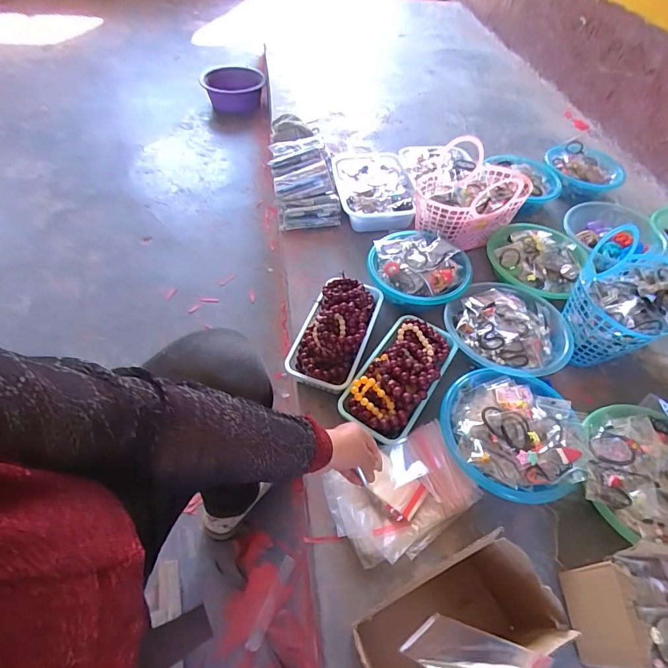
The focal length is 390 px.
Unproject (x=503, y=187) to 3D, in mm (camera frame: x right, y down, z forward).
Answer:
(401, -345, 925)

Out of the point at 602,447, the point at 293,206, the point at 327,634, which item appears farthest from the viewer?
the point at 293,206

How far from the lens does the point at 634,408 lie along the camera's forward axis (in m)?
0.665

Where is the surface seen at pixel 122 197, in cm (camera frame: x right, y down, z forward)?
(-78.2, -50.4, 144.8)

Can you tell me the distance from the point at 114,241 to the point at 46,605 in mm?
1288

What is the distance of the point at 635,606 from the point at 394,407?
371mm

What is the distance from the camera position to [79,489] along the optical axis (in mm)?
275

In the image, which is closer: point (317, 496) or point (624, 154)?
point (317, 496)

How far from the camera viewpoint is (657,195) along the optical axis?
1260 millimetres

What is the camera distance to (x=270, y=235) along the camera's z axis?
4.413 ft

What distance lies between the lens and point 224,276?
1184 mm

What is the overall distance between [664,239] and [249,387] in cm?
107.4

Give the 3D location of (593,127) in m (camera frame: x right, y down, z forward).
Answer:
(0.968, -0.770, 1.464)

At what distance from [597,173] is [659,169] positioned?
0.308m

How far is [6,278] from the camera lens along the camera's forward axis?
1210 millimetres

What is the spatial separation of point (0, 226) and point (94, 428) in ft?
4.896

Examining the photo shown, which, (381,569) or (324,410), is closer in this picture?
(381,569)

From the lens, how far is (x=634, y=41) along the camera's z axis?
1306 millimetres

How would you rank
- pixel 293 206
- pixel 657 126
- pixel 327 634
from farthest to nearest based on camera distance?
pixel 657 126
pixel 293 206
pixel 327 634

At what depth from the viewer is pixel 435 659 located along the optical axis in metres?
0.332

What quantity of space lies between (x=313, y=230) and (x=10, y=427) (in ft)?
2.961

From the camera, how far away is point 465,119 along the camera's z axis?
4.684ft

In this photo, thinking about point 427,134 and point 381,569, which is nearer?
point 381,569
